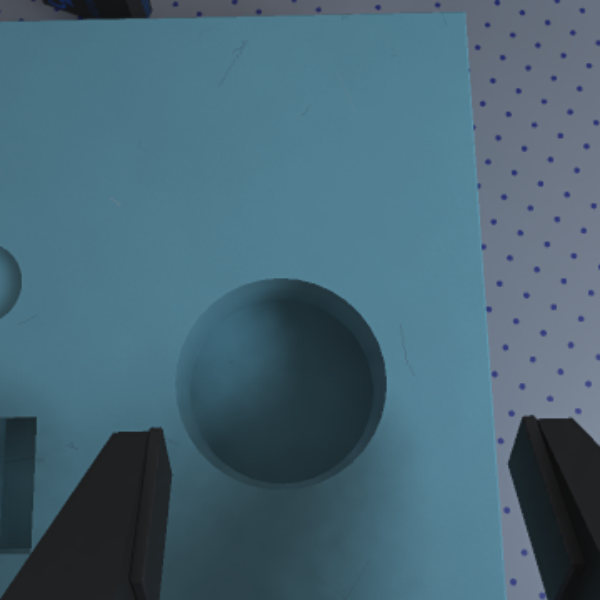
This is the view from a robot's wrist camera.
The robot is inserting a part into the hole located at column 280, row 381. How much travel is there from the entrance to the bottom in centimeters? 3
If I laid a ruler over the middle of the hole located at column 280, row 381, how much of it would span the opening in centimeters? 5
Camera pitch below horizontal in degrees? 79
